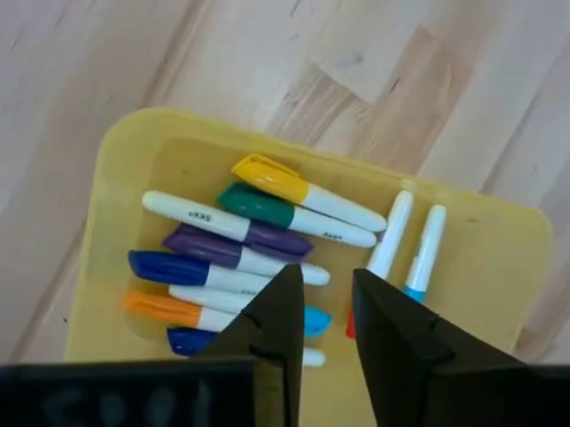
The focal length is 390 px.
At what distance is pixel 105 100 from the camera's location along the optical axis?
175 mm

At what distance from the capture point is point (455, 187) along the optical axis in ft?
0.733

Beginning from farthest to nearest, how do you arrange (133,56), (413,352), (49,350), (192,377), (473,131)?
(473,131) → (49,350) → (133,56) → (413,352) → (192,377)

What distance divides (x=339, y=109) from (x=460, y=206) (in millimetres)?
96

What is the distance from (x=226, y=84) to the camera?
184mm

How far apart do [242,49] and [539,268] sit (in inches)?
9.21

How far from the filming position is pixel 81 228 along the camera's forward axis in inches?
7.26

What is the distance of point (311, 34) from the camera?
18.8 cm

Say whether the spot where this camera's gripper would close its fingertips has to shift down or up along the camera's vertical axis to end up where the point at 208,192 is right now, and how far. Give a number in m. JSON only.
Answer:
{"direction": "up", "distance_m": 0.030}

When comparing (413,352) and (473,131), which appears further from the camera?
(473,131)

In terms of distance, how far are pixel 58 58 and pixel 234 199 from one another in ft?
0.315

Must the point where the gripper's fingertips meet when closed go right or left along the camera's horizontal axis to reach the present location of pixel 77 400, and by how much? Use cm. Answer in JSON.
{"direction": "left", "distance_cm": 3.3}

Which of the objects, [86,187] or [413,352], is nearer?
[413,352]

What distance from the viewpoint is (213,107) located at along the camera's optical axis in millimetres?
185

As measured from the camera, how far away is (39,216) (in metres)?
0.179

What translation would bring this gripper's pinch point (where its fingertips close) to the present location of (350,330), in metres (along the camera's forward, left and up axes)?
(0.112, -0.024, -0.048)

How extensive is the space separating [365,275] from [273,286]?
25mm

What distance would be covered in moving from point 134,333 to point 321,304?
3.97 inches

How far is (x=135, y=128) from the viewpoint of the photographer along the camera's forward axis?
17.6 centimetres

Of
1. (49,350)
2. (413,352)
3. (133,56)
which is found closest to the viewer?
(413,352)

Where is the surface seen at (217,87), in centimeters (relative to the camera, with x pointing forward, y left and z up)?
(18.4, 3.2, 6.0)

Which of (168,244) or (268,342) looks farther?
(168,244)

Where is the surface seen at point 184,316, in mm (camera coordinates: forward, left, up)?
(190, 49, -51)

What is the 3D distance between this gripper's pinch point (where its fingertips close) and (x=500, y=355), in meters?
0.053

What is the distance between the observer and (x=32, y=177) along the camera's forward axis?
0.574 ft

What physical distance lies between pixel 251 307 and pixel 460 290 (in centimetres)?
20.3

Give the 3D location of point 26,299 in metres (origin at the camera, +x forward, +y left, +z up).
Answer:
(0.186, 0.123, -0.041)
